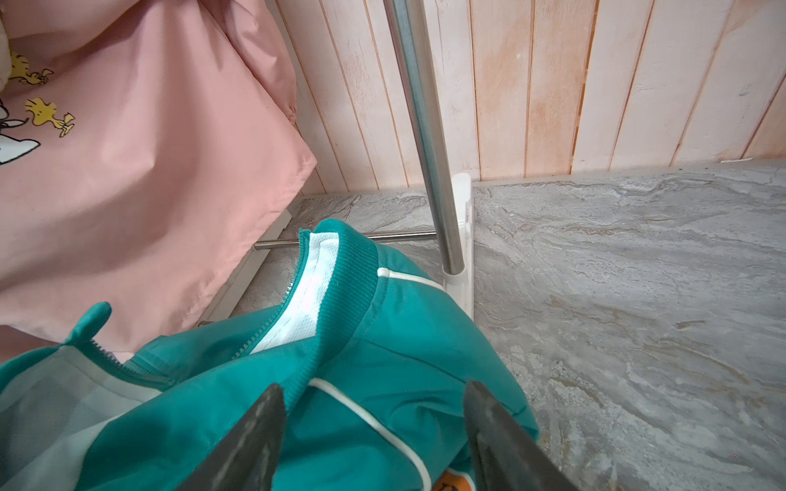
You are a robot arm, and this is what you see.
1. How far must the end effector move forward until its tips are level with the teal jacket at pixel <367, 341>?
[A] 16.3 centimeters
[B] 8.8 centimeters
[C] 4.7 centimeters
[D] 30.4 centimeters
C
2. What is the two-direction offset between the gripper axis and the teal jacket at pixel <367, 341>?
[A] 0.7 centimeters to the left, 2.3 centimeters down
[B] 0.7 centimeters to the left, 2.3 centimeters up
A
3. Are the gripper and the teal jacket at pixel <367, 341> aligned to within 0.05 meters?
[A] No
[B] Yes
B
